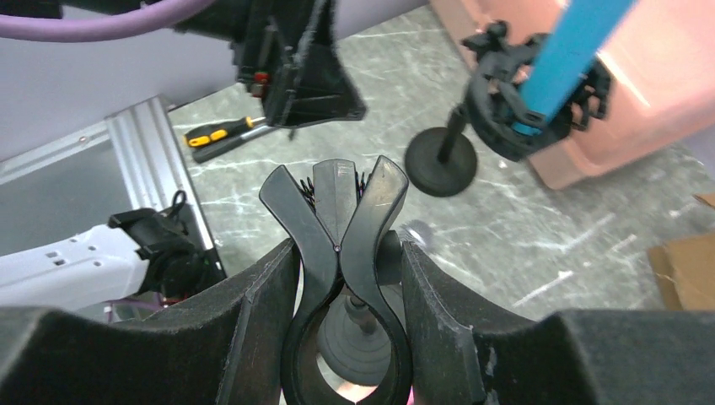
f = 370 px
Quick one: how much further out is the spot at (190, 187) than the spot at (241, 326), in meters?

0.468

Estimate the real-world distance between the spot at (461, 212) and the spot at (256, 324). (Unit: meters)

0.475

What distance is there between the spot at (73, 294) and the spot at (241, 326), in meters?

0.332

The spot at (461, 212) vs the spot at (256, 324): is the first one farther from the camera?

Yes

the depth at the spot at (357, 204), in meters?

0.125

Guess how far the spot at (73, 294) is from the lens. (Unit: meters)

0.315

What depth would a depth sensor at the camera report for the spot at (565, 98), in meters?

0.271

